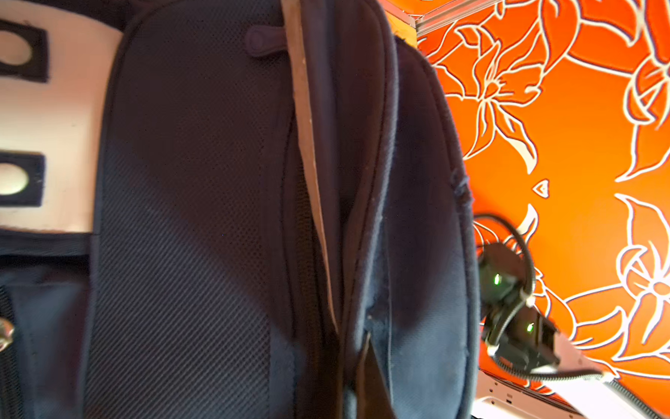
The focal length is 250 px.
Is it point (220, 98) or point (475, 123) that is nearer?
point (220, 98)

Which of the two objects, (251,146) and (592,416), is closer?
(251,146)

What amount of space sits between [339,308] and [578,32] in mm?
752

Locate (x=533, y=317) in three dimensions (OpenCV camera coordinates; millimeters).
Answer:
(286, 144, 352)

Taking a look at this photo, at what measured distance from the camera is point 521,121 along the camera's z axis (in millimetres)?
592

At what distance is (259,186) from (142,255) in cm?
5.5

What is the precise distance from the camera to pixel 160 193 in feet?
0.37

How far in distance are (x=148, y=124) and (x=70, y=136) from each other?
0.111ft

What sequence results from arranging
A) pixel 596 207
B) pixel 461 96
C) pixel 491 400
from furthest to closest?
pixel 461 96 → pixel 596 207 → pixel 491 400

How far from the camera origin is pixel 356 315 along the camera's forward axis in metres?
0.08

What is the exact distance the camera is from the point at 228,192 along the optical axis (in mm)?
110

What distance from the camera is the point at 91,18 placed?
12.4 centimetres

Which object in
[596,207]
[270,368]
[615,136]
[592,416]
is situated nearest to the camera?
[270,368]

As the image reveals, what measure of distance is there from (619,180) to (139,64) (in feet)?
2.61

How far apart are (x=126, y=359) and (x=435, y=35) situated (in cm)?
84.1

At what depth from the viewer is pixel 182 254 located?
0.11 metres

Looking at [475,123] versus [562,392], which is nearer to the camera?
[562,392]

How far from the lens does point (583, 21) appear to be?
48.2 cm

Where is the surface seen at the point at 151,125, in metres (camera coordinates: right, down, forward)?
(-0.082, -0.035, 0.116)

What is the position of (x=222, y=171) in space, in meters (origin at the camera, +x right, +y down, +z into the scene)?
(-0.048, -0.016, 0.111)

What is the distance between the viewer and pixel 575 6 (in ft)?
1.59

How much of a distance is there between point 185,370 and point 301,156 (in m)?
0.09

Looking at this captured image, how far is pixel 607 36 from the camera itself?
1.526ft
